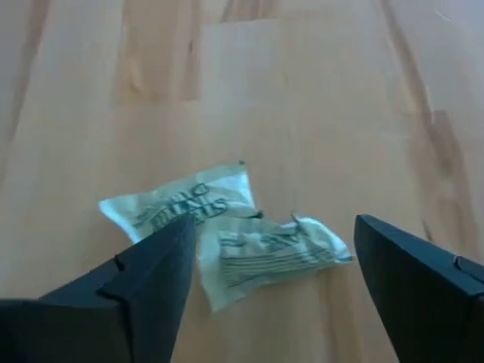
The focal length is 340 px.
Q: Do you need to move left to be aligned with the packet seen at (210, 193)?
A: yes
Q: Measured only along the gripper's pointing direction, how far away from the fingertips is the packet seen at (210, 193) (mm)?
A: roughly 24 millimeters
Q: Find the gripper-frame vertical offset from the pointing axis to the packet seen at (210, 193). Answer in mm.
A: up by 4 millimeters
